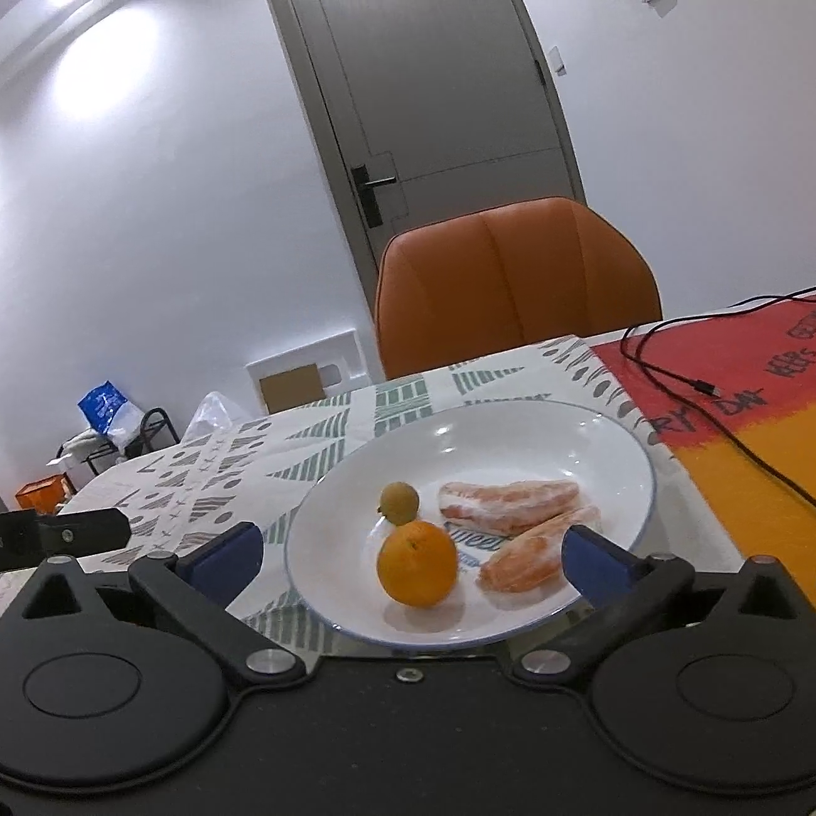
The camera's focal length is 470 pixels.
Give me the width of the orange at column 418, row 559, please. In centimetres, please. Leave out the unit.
4.0
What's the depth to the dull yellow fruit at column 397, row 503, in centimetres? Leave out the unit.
27.7
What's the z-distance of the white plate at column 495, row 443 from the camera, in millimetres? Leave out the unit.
317
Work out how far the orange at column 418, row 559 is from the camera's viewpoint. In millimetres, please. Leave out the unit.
213
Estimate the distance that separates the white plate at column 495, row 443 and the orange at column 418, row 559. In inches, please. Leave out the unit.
5.0
